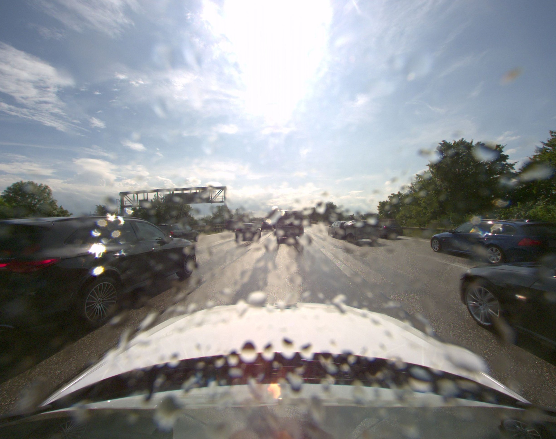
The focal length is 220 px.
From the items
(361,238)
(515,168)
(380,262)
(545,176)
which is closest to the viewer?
(380,262)

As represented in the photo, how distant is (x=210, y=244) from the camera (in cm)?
1483

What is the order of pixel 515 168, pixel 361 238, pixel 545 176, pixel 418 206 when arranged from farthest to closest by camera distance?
1. pixel 418 206
2. pixel 515 168
3. pixel 545 176
4. pixel 361 238

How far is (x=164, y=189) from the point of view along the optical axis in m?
40.7

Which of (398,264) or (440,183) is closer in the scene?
(398,264)

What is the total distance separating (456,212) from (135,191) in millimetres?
47575

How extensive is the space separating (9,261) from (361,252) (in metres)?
10.1

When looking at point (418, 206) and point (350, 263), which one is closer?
point (350, 263)

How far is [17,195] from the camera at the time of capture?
3010 centimetres

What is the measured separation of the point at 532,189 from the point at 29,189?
54501 mm

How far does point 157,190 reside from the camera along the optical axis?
4064 centimetres

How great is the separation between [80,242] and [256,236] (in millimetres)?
14641

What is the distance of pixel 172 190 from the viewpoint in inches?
1591

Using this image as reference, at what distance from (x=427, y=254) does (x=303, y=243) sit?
8.70m

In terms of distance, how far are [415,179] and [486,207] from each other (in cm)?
926

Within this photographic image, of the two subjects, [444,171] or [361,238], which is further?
[444,171]

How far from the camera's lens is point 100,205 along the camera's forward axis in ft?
172

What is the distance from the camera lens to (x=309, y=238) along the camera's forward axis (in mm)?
18793

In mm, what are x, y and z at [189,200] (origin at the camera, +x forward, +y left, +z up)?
(41214, 16893, 3567)

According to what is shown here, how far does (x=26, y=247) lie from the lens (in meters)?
2.50

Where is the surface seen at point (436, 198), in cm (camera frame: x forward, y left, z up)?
(2157, -1540, 203)

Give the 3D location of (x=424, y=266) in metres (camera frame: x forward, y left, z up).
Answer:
(6.88, -4.56, -1.45)

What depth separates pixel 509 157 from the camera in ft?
60.5
